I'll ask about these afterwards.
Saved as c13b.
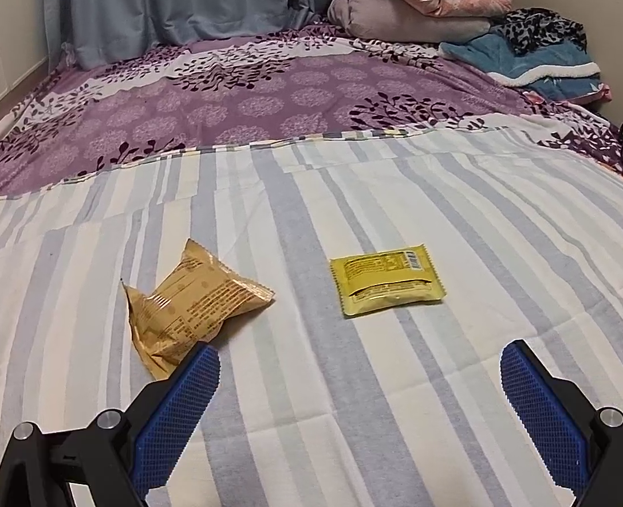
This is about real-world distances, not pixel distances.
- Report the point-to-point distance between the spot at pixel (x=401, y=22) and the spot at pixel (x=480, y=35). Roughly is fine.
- 32 cm
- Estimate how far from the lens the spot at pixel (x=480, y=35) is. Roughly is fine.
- 102 cm
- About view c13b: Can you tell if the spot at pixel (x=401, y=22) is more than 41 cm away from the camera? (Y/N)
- Y
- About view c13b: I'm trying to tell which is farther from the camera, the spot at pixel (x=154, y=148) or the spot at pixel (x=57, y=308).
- the spot at pixel (x=154, y=148)
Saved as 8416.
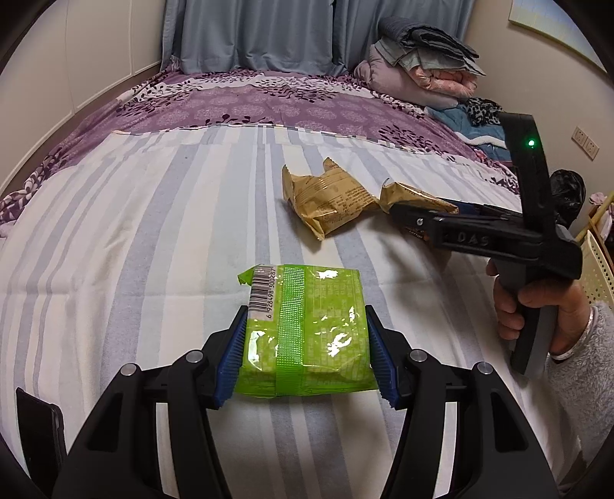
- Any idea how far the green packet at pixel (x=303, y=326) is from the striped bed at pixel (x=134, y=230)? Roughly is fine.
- 19 cm
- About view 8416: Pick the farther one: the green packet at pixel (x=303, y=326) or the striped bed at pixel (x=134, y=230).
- the striped bed
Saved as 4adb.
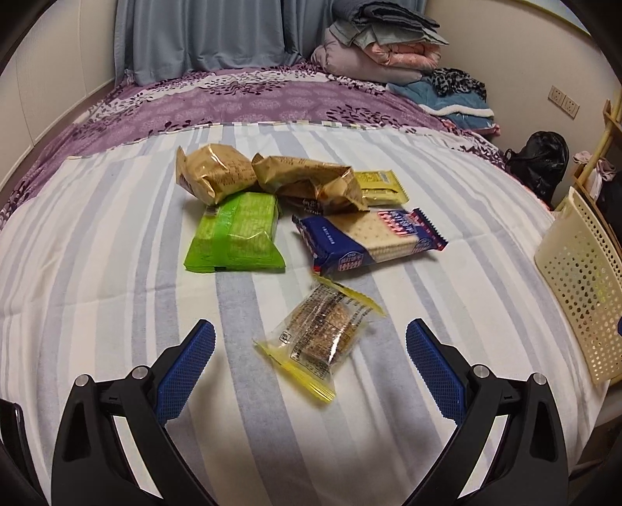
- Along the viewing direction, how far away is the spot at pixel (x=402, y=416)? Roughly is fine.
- 12 cm
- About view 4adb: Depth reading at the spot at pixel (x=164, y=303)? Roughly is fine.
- 15 cm
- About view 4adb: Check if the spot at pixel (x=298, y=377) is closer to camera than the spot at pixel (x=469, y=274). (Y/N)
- Y
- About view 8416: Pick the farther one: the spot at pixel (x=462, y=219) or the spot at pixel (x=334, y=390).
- the spot at pixel (x=462, y=219)
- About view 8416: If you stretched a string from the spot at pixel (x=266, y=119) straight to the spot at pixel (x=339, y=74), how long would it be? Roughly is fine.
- 92 cm
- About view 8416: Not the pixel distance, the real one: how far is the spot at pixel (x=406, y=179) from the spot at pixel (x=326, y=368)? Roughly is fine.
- 31 cm
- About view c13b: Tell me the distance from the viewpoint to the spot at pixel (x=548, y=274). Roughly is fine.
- 26 cm
